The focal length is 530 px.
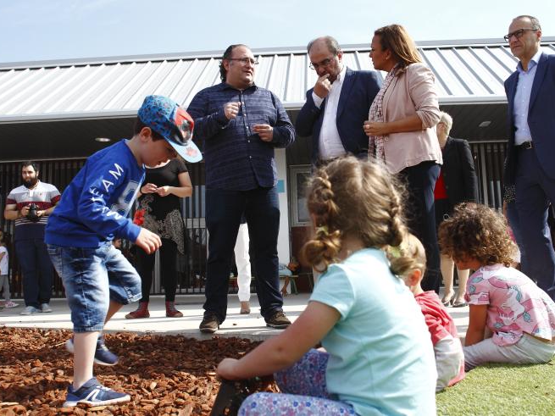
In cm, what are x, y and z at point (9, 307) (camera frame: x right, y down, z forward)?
(-389, 146, 790)

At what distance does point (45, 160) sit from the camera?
10570mm

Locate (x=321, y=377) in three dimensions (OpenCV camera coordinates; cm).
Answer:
(15, 56, 175)

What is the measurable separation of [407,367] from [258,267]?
8.53 ft

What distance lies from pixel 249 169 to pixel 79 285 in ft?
5.84

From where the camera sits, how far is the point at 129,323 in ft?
15.8

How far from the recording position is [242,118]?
158 inches

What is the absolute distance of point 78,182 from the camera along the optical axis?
2467 mm

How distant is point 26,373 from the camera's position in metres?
2.80

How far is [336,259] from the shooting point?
1.64 metres

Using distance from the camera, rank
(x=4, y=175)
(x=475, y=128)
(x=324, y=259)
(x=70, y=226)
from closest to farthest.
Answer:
(x=324, y=259) < (x=70, y=226) < (x=475, y=128) < (x=4, y=175)

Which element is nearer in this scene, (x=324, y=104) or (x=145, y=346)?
(x=145, y=346)

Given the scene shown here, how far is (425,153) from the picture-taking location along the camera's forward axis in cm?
359

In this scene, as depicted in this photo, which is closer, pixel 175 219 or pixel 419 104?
pixel 419 104

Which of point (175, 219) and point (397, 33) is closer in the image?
point (397, 33)

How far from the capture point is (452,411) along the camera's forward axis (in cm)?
204

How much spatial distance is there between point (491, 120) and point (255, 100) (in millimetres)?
5668

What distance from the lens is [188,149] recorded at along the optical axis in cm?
263

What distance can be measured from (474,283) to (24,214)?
552 cm

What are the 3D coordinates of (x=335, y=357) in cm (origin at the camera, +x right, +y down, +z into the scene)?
(17, 44, 155)

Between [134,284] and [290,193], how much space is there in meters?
7.94

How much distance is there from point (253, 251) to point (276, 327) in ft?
1.94

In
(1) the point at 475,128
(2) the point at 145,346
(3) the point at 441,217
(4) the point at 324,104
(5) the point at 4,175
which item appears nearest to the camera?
(2) the point at 145,346
